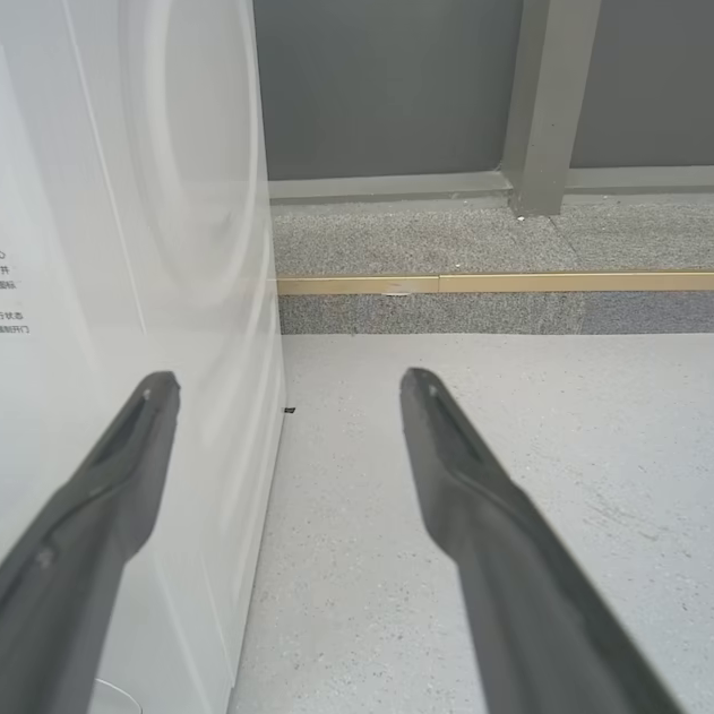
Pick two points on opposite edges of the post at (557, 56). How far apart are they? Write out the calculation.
Physical span ~ 12.3 cm
Opposite edges: (517, 51), (590, 61)
Apparent span = sqrt((590 - 517)**2 + (61 - 51)**2) = 74 px
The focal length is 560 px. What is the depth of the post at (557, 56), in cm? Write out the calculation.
Depth = focal length * physical span / apparent span = 560 * 12.3 / 74 = 93.1 cm
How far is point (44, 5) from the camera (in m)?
0.195
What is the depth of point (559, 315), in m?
0.931
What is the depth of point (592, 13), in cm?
89.6
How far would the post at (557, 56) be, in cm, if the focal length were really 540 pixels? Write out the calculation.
Depth = focal length * physical span / apparent span = 540 * 12.3 / 74 = 89.8 cm
